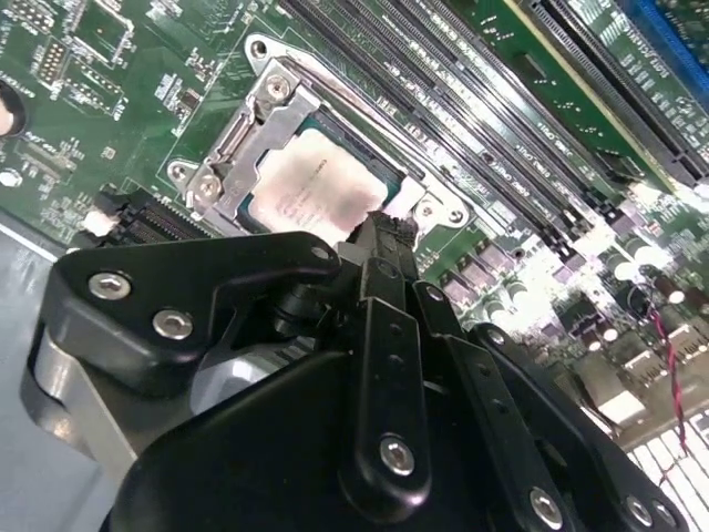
Give the depth of the spot at pixel (316, 287) relative to the camera. Report lengths in metres. A rough figure will do. Digits only. 0.11
Give the depth of the spot at pixel (291, 139) relative to the camera. Report lengths in metres. A rough figure will do. Digits only. 0.15
Give the depth of the spot at pixel (65, 155) relative to the camera. Report lengths in metres. A rough figure will do. Digits only. 0.17
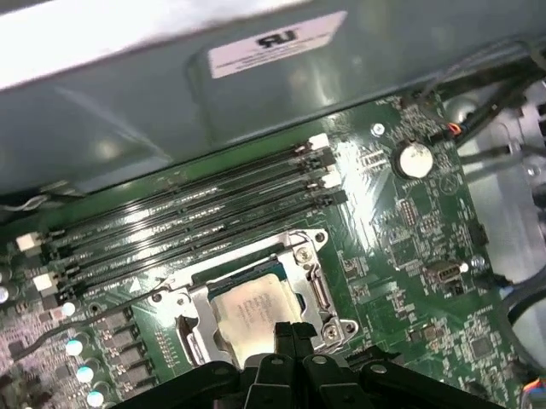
Give the depth of the spot at pixel (145, 231) relative to the camera. Report lengths in metres. A rough figure will do. Digits only. 0.18
Give the depth of the spot at pixel (534, 106) relative to the camera. Report lengths in metres. A rough figure will do. Digits only. 0.21
Give the depth of the spot at pixel (429, 52) relative to the camera. Report lengths in metres. A rough figure will do. Digits only. 0.13
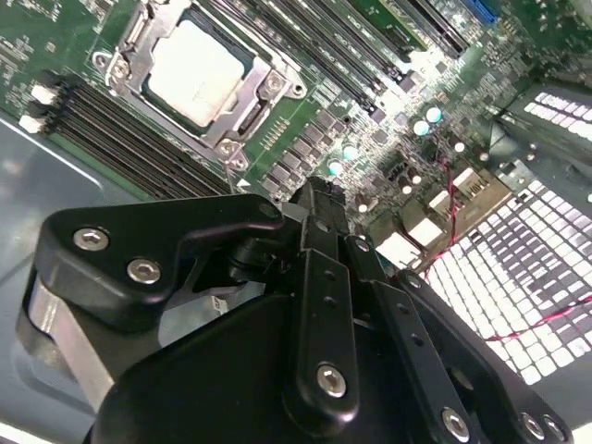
Give the depth of the spot at pixel (164, 129) relative to the camera. Report lengths in metres. A rough figure will do. Digits only. 0.22
Give the depth of the spot at pixel (390, 370) relative to the camera. Report lengths in metres. A rough figure will do. Digits only. 0.08
Give the depth of the spot at pixel (244, 247) relative to the camera. Report lengths in metres. A rough figure will do. Digits only. 0.10
